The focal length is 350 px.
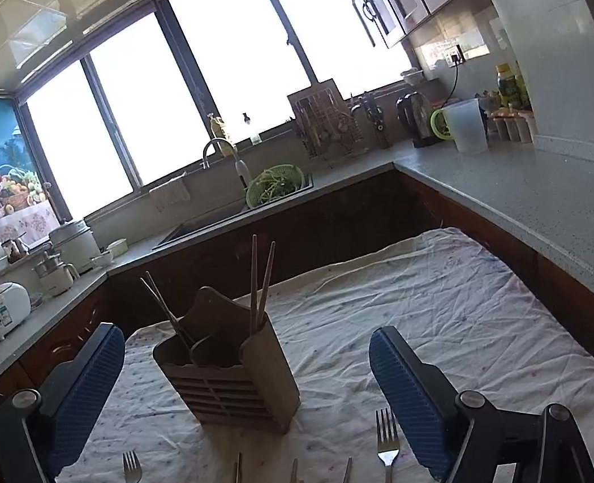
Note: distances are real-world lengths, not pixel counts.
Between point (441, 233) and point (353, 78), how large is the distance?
61.02 inches

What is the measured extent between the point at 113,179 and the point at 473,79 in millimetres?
2258

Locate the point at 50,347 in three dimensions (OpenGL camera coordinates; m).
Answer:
(-0.917, -0.420, -1.034)

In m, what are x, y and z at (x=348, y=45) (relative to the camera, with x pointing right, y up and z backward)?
(0.347, 1.170, -1.855)

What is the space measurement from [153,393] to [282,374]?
29.6 cm

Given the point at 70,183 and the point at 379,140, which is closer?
the point at 379,140

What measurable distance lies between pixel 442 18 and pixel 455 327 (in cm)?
106.7

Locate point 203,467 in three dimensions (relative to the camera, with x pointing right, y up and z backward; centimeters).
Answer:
(-10.4, -28.3, -35.5)

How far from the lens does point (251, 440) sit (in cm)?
38.4

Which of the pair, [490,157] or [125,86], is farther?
[125,86]

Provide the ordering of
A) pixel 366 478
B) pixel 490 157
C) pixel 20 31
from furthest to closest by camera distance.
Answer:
pixel 20 31, pixel 490 157, pixel 366 478

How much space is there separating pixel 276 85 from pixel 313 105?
1.509 feet

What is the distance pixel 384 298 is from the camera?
0.586 metres

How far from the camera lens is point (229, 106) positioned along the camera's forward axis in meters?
1.979

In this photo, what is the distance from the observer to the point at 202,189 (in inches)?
76.38

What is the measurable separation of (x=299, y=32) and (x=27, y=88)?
2043mm

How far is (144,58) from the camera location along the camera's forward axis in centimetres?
189.1

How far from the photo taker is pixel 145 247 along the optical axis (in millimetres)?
1721

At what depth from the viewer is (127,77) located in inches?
76.07

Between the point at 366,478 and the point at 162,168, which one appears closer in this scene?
the point at 366,478

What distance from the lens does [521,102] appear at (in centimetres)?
97.4

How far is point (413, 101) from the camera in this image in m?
1.320

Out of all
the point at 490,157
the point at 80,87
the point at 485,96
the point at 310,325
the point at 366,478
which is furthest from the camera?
the point at 80,87
